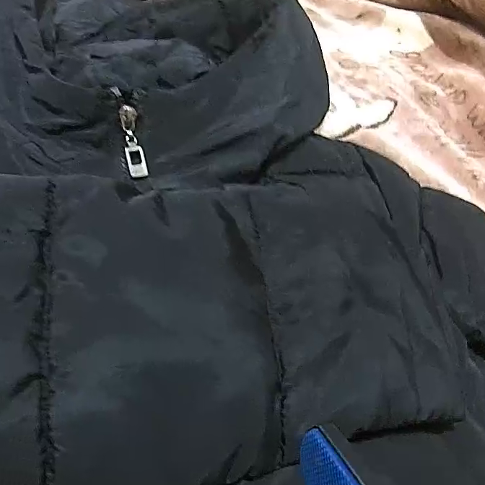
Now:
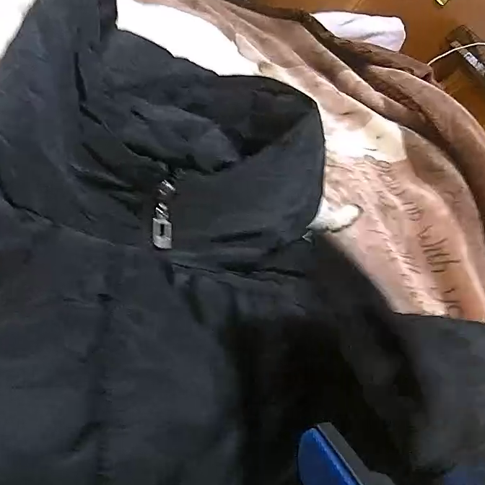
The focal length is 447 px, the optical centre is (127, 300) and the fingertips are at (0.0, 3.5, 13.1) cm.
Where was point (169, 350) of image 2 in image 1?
[125, 277]
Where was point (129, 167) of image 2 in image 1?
[80, 103]
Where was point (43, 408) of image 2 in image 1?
out of view
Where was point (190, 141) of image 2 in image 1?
[156, 64]
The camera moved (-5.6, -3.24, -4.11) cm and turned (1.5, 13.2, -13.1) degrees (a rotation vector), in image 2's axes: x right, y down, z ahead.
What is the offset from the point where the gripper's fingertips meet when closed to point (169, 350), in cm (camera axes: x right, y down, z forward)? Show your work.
Match in image 1: (125, 277)
Lens distortion: small
Without the rotation = (125, 277) rotated by (-1.5, -13.2, 13.1) degrees = (25, 276)
Shift in x = 25 − 169 = -144 px
Pixels from centre = 25 − 127 = -102 px
Depth = (focal length × move right − pixels from centre × move ahead) / shift = (447 × (-5.6) − (-102) × (-4.11)) / (-144) = (-2503.2 − 419.22) / (-144) = -2922.42 / (-144) = 20.3 cm
Right of the camera = (x − centre x) × depth / focal length = (169 − 127) × 20.3 / 447 = 1.9 cm
Down from the camera = (y − centre y) × depth / focal length = (350 − 300) × 20.3 / 447 = 2.3 cm
From the fingertips = (right, down, depth) − fingertips = (1.9, 2.3, 20.3) − (0.0, 3.5, 13.1) = (1.9, -1.2, 7.2) cm
Between the fingers? no
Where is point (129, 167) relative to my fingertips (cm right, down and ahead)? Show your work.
Match in image 1: (80, 103)
Lens distortion: significant, but it mostly cancels in the depth
Without the rotation = (80, 103) rotated by (-1.5, -13.2, 13.1) degrees = (21, 92)
Shift in x = 21 − 129 = -108 px
Pixels from centre = 21 − 127 = -106 px
Depth = (focal length × move right − pixels from centre × move ahead) / shift = (447 × (-5.6) − (-106) × (-4.11)) / (-108) = (-2503.2 − 435.66) / (-108) = -2938.86 / (-108) = 27.2 cm
Right of the camera ≈ 0.1 cm
Down from the camera ≈ -8.4 cm
From the fingertips = (right, down, depth) − fingertips = (0.1, -8.4, 27.2) − (0.0, 3.5, 13.1) = (0.1, -11.9, 14.1) cm
Between the fingers? no
